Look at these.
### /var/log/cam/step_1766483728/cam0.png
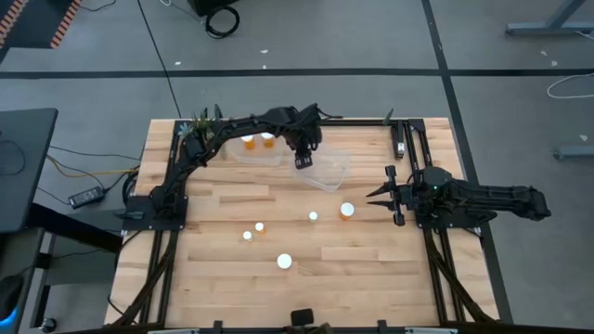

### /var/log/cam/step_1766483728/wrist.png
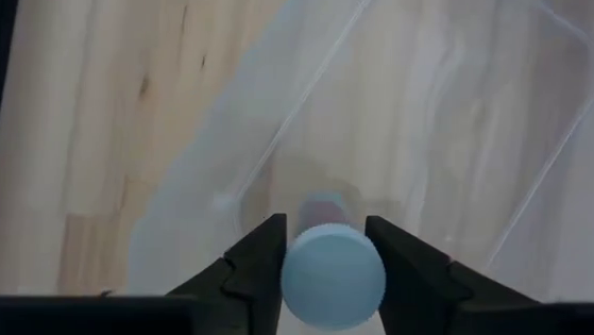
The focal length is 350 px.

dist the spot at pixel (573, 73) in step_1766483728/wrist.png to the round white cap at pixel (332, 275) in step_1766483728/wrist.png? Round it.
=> 0.17 meters
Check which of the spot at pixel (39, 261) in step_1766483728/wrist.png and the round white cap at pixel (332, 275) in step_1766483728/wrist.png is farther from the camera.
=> My answer is the spot at pixel (39, 261) in step_1766483728/wrist.png.
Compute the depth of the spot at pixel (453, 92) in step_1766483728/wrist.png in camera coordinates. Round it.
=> Approximately 0.16 meters.
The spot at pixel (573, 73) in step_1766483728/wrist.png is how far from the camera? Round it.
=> The spot at pixel (573, 73) in step_1766483728/wrist.png sits about 0.16 meters away.
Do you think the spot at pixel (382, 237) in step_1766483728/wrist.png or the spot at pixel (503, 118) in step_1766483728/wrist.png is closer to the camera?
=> The spot at pixel (382, 237) in step_1766483728/wrist.png is the nearer one.
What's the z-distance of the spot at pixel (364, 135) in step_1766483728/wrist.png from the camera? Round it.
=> That's 0.16 meters.
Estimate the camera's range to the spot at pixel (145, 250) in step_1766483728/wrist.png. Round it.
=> That's 0.15 meters.
